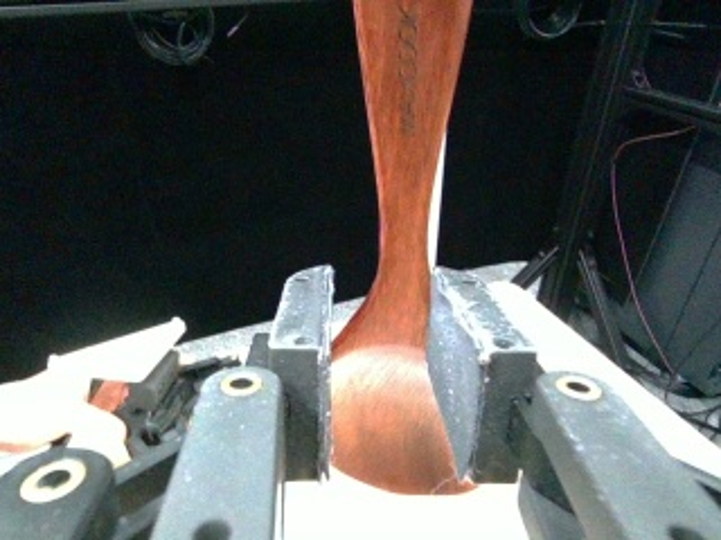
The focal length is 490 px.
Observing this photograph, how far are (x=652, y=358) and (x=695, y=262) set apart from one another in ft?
1.01

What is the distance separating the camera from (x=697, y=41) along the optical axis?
108.6 cm

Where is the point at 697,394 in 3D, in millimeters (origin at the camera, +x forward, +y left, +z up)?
(1305, -866, -323)

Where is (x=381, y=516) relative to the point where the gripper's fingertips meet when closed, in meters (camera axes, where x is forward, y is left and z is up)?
(0.290, -0.015, -0.196)

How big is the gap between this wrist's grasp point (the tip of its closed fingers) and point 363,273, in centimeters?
113.4

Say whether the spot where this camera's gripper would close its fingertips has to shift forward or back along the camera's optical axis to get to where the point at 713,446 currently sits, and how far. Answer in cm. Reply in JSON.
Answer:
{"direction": "forward", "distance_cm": 35.9}

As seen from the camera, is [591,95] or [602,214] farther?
[602,214]

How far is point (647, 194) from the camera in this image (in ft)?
4.14

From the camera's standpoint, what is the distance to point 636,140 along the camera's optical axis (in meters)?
1.23

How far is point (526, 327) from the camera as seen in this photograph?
0.61 meters

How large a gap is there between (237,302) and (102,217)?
355 millimetres

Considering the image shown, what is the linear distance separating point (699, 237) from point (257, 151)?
1.04m

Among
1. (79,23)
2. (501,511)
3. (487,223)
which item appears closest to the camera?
(501,511)

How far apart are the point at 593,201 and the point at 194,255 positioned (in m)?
0.99

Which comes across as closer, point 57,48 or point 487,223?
point 57,48

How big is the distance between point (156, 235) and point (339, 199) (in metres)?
0.40

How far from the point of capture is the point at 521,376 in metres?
0.07

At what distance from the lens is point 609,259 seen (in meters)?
1.41

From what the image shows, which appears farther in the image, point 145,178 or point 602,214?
point 602,214

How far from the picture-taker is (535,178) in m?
1.30

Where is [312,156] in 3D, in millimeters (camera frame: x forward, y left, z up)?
(1029, 103, 240)

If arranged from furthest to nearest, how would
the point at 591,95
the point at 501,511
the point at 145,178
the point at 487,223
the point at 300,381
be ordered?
the point at 487,223
the point at 591,95
the point at 145,178
the point at 501,511
the point at 300,381

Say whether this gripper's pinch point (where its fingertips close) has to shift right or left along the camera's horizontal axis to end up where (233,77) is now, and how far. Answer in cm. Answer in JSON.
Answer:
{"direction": "left", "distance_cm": 23.6}

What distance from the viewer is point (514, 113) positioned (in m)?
1.17

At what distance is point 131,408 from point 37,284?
0.76 m

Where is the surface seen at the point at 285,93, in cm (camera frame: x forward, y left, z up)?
(93.7, 14.7, 34.2)

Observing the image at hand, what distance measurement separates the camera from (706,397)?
4.315 feet
